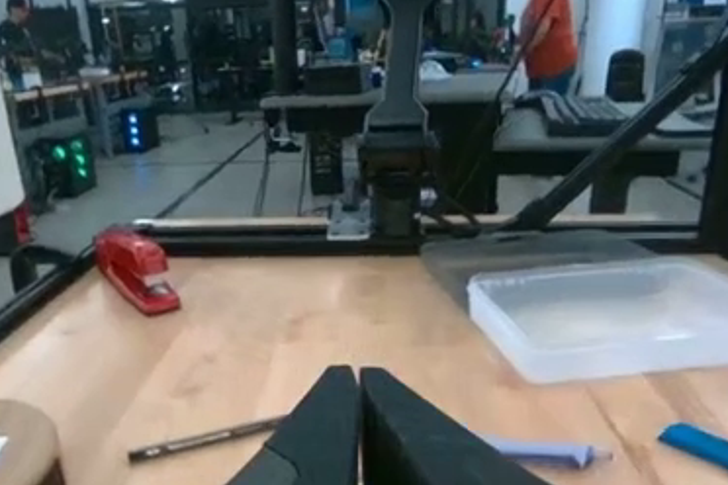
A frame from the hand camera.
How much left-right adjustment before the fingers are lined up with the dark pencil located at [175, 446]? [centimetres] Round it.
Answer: left by 9 cm
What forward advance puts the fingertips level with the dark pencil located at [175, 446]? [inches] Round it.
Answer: 10 in
